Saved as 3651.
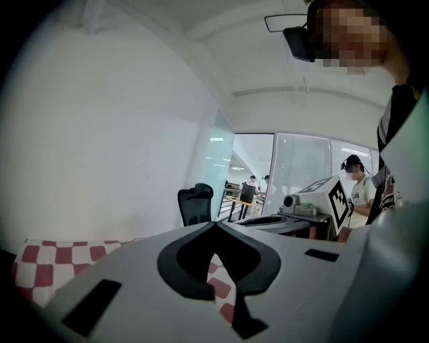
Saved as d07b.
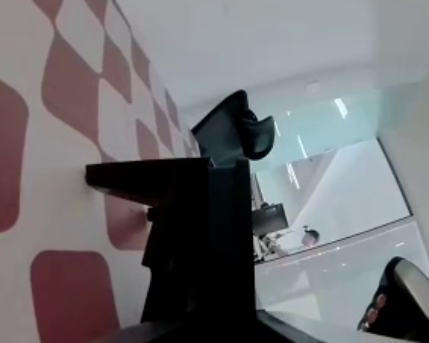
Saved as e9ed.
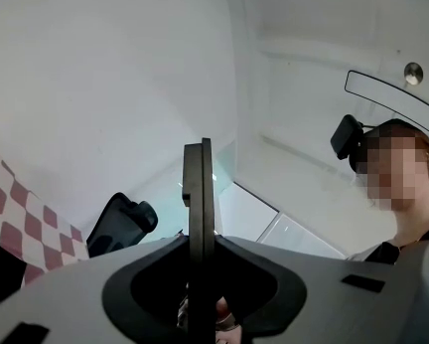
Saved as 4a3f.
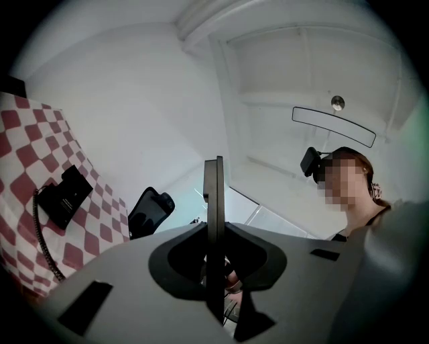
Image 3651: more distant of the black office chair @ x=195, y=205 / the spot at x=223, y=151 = the spot at x=223, y=151
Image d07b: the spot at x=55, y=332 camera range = 0.08m
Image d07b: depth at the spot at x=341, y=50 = 1.11m
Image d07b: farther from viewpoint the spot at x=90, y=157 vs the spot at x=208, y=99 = the spot at x=208, y=99
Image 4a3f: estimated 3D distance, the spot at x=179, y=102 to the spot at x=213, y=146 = 0.88m
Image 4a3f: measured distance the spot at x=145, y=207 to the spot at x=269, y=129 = 2.46m
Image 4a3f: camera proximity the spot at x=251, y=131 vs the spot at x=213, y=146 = the spot at x=213, y=146
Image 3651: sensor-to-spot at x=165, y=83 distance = 0.80m
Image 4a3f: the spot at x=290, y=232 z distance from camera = 1.56m
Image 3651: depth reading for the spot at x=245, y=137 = 2.21m
